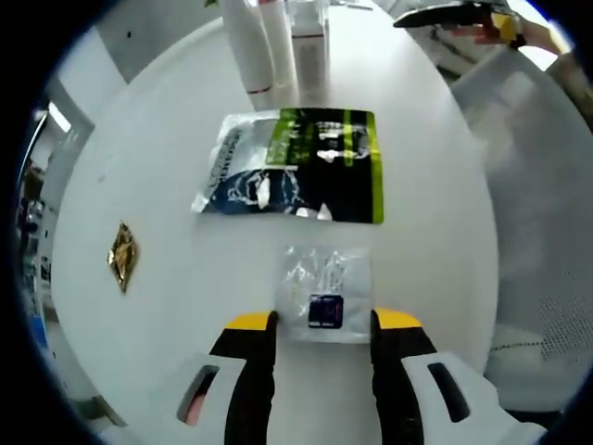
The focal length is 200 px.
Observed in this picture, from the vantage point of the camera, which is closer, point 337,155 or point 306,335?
point 306,335

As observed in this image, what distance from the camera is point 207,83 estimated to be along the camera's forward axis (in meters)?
0.215

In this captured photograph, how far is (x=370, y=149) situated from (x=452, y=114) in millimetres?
154

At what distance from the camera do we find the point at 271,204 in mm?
143

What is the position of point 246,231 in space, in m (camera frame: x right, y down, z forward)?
(-0.052, 0.002, 0.141)

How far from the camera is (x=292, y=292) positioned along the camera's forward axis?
128 mm

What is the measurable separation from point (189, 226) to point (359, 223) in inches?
5.52

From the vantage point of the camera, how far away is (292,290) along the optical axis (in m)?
0.128

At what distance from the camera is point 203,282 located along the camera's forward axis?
131 mm

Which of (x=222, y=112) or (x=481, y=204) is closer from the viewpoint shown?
(x=481, y=204)

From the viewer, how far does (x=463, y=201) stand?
142mm

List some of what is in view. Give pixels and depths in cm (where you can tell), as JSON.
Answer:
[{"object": "green-and-black sachet", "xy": [296, 165], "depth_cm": 15.0}, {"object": "small clear packet", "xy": [327, 292]}, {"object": "gold foil wrapper", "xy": [122, 254]}]

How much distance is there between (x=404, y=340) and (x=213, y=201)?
162mm

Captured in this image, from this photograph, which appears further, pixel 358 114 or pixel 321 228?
pixel 358 114

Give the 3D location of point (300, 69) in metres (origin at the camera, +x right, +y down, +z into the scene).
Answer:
(-0.014, -0.145, 0.137)

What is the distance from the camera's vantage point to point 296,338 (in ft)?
0.388

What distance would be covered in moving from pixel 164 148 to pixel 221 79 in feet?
0.472

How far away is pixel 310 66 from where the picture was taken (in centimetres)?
13.1
